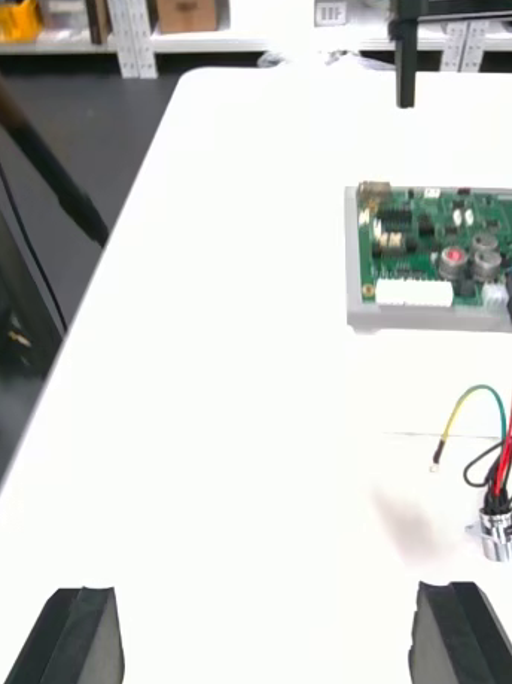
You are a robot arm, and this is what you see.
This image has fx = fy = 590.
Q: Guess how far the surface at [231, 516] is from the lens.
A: 46.2 centimetres.
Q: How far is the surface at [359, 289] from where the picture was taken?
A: 41.8 centimetres.
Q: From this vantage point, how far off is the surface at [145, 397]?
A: 54.7 centimetres.
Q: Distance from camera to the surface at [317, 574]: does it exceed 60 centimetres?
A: No.
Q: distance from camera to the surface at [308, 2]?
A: 246.0 centimetres.
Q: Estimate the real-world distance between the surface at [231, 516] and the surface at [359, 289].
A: 20.3 centimetres.
